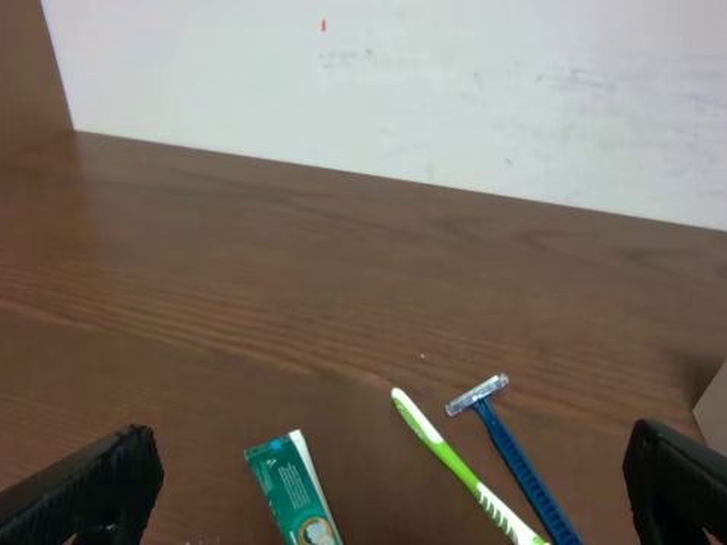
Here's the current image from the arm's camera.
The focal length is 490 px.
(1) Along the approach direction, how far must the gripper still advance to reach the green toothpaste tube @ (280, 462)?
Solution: roughly 12.1 centimetres
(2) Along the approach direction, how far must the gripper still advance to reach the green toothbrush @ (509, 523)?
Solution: roughly 9.4 centimetres
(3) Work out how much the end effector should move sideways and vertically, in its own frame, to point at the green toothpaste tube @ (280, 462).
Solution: left 5.3 centimetres; down 13.5 centimetres
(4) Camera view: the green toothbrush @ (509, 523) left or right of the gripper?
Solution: right
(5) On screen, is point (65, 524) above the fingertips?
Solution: no
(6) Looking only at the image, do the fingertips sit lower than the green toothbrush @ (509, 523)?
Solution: no
